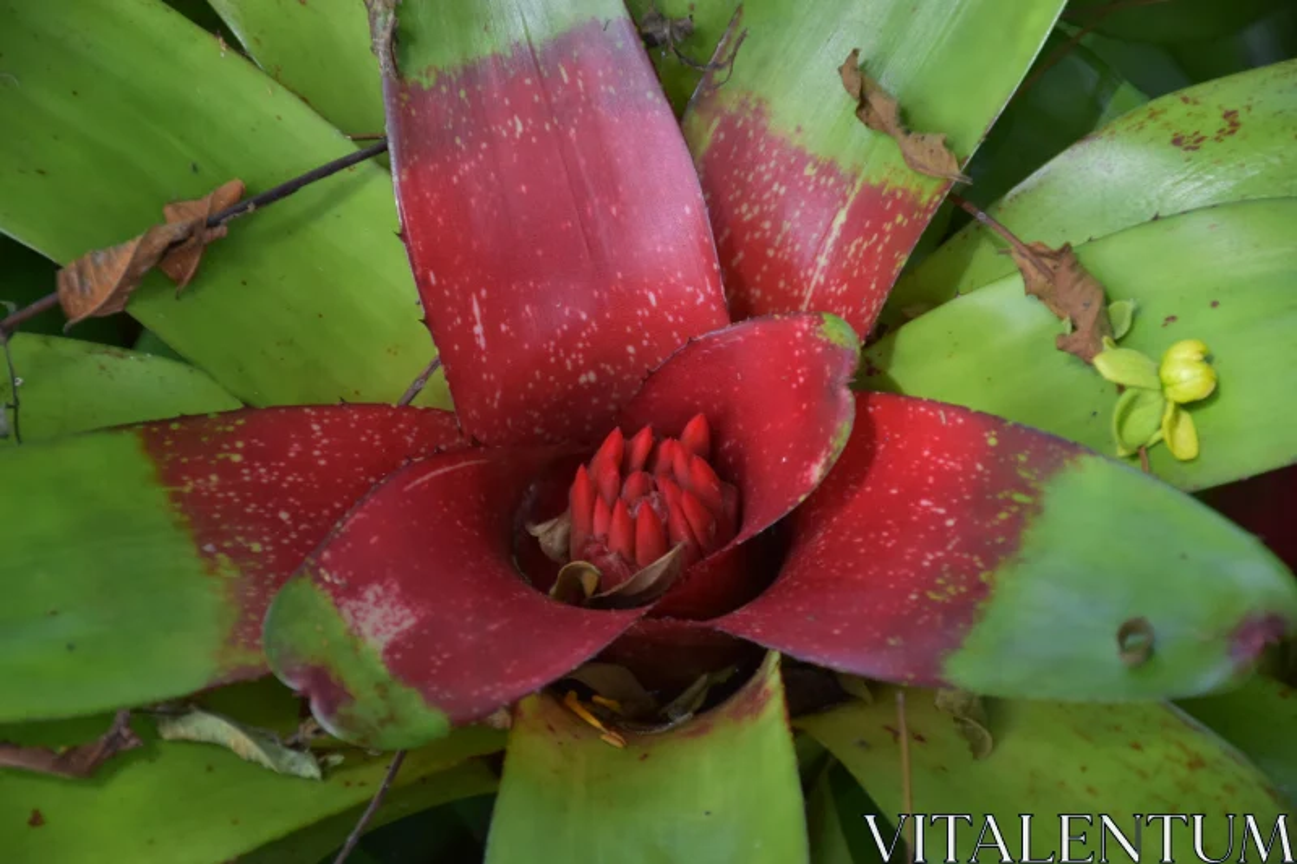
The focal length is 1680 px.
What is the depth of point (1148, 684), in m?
0.37
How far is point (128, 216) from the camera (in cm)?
47.9
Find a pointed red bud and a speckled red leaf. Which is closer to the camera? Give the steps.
Pointed red bud: at (581, 511), depth ≈ 44.4 cm
Speckled red leaf: at (428, 605), depth ≈ 40.1 cm
Depths: 40.1 < 44.4
Closer to the camera: speckled red leaf
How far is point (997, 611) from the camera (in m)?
0.39
